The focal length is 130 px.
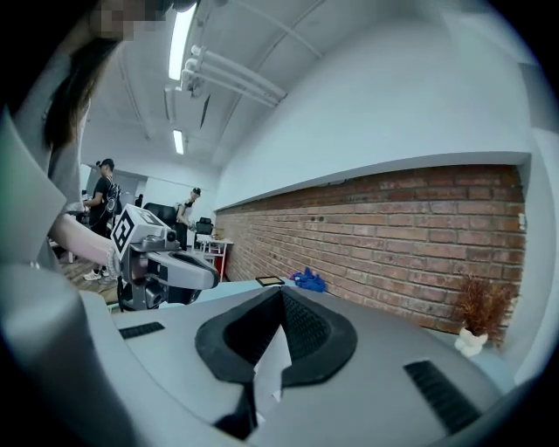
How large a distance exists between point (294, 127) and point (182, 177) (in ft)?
13.83

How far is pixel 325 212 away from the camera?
835mm

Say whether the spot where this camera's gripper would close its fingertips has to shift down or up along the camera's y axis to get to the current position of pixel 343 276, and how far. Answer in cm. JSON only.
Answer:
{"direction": "down", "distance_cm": 24.5}

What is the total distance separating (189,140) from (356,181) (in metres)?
4.35

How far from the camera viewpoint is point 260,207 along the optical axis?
5.205ft

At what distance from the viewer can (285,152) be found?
1099 millimetres

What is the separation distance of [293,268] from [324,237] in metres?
0.36

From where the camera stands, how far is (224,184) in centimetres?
326.4

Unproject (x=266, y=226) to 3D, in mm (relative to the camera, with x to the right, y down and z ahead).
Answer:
(-160, 42, 1402)

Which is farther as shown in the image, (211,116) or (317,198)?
(211,116)

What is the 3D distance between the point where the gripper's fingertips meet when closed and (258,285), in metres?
0.69

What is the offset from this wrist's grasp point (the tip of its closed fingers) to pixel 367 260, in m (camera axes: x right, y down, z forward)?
(0.434, 0.137, 0.471)

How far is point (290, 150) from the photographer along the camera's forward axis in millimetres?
1037

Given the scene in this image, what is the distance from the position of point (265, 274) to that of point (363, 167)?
120.6 centimetres

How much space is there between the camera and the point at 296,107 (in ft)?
3.55

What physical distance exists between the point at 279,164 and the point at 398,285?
46.80 inches

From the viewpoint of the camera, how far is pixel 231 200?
2.25 meters

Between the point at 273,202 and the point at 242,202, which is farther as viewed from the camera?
the point at 242,202

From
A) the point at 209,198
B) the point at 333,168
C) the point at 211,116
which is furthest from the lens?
the point at 209,198

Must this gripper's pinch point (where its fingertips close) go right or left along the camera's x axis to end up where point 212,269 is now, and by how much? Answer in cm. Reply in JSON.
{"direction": "left", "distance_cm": 9.1}

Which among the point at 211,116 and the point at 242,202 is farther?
the point at 211,116

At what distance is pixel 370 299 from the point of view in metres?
0.52

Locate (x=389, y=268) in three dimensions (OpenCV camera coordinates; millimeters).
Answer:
(490, 210, 486)

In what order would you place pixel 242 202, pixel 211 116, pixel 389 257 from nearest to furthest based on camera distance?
pixel 389 257, pixel 242 202, pixel 211 116

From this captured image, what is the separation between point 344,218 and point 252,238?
46.98 inches

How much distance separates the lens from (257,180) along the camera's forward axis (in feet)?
4.87

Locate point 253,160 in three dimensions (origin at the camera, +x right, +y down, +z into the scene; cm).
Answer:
(-39.2, -87.6, 172.4)
